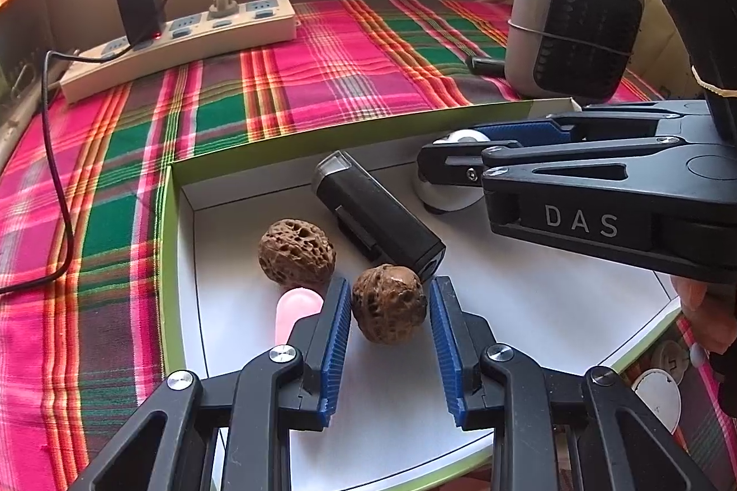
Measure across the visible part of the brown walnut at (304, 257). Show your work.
True size ≈ 3.0 cm
Opposite edges: (257, 251), (335, 261)
Apparent size = sqrt((335 - 257)^2 + (261 - 251)^2) = 79 px
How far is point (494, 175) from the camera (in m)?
0.09
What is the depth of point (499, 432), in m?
0.06
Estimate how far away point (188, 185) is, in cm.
14.3
